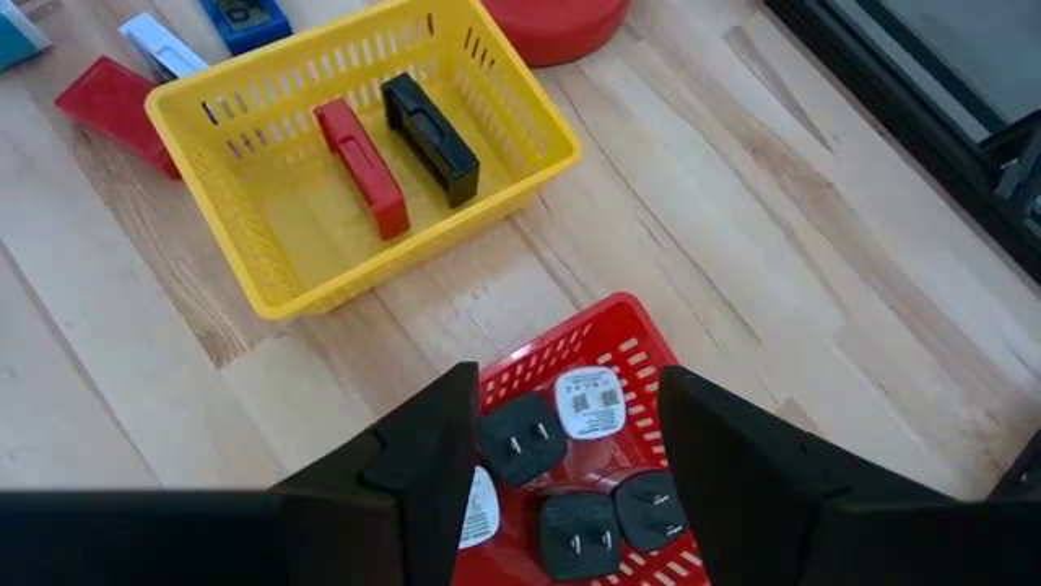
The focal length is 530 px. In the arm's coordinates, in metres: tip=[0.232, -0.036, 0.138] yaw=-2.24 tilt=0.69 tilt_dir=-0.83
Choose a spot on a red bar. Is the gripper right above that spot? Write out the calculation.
Red bar: at (345, 132)
Going straight down, the gripper lands at: (512, 427)
Error right in the image ≈ -0.080 m
Error up in the image ≈ 0.133 m
Image right, in the arm's axes = (cos(yaw), sin(yaw)) = (cos(-2.24), sin(-2.24)) = (-0.620, -0.784)
Image up, in the arm's axes = (-sin(yaw), cos(yaw)) = (0.784, -0.620)
Move = error right * image right + error up * image up = -0.080 * (-0.620, -0.784) + 0.133 * (0.784, -0.620) = (0.154, -0.020) m
Target = tip + move = (0.232, -0.036) + (0.154, -0.020) = (0.386, -0.056) m
Length of the move = sqrt(0.154^2 + (-0.020)^2) = 0.155 m
Lined up (within 0.02 m)? 0.155 >= 0.02, so no
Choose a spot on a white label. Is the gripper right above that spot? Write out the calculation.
White label: at (591, 406)
Going straight down, the gripper lands at: (512, 427)
Error right in the image ≈ 0.034 m
Error up in the image ≈ 0.010 m
Image right, in the arm's axes = (cos(yaw), sin(yaw)) = (cos(-2.24), sin(-2.24)) = (-0.620, -0.784)
Image up, in the arm's axes = (-sin(yaw), cos(yaw)) = (0.784, -0.620)
Move = error right * image right + error up * image up = 0.034 * (-0.620, -0.784) + 0.010 * (0.784, -0.620) = (-0.013, -0.033) m
Target = tip + move = (0.232, -0.036) + (-0.013, -0.033) = (0.219, -0.069) m
Length of the move = sqrt((-0.013)^2 + (-0.033)^2) = 0.035 m
Lined up (within 0.02 m)? 0.035 >= 0.02, so no
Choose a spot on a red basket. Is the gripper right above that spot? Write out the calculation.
Red basket: at (609, 336)
Going straight down, the gripper lands at: (512, 427)
Error right in the image ≈ 0.043 m
Error up in the image ≈ 0.041 m
Image right, in the arm's axes = (cos(yaw), sin(yaw)) = (cos(-2.24), sin(-2.24)) = (-0.620, -0.784)
Image up, in the arm's axes = (-sin(yaw), cos(yaw)) = (0.784, -0.620)
Move = error right * image right + error up * image up = 0.043 * (-0.620, -0.784) + 0.041 * (0.784, -0.620) = (0.005, -0.059) m
Target = tip + move = (0.232, -0.036) + (0.005, -0.059) = (0.237, -0.095) m
Length of the move = sqrt(0.005^2 + (-0.059)^2) = 0.059 m
Lined up (within 0.02 m)? 0.059 >= 0.02, so no
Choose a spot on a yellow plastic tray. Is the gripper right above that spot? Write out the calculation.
Yellow plastic tray: at (309, 254)
Going straight down, the gripper lands at: (512, 427)
Error right in the image ≈ -0.098 m
Error up in the image ≈ 0.085 m
Image right, in the arm's axes = (cos(yaw), sin(yaw)) = (cos(-2.24), sin(-2.24)) = (-0.620, -0.784)
Image up, in the arm's axes = (-sin(yaw), cos(yaw)) = (0.784, -0.620)
Move = error right * image right + error up * image up = -0.098 * (-0.620, -0.784) + 0.085 * (0.784, -0.620) = (0.127, 0.024) m
Target = tip + move = (0.232, -0.036) + (0.127, 0.024) = (0.359, -0.012) m
Length of the move = sqrt(0.127^2 + 0.024^2) = 0.129 m
Lined up (within 0.02 m)? 0.129 >= 0.02, so no
